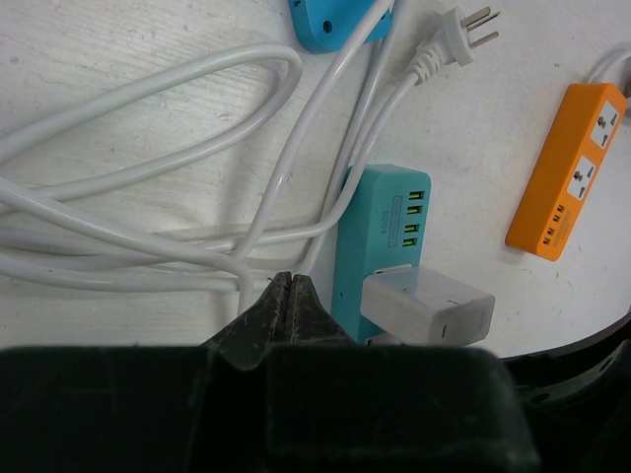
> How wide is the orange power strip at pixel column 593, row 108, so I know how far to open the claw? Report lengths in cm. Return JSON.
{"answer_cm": 5.5}
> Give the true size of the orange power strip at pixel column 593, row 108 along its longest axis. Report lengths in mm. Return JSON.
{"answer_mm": 154}
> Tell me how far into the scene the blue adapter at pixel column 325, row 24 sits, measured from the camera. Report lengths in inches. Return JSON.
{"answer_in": 7.9}
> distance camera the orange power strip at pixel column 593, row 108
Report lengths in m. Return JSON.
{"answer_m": 0.327}
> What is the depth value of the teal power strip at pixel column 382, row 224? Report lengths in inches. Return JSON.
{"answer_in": 9.3}
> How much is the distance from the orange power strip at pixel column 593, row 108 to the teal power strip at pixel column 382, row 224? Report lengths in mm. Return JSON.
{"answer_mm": 241}
